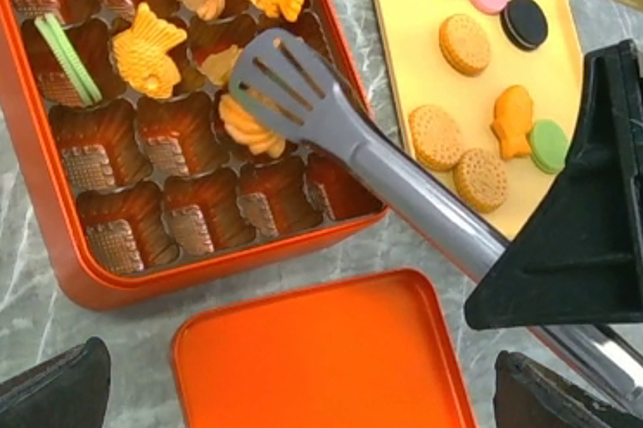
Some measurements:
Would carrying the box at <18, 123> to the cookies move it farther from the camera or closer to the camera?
Farther.
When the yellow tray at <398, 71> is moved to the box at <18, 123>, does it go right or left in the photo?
Left.
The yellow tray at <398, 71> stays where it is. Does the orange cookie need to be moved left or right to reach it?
Right.
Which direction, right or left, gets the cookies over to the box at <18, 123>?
Left.
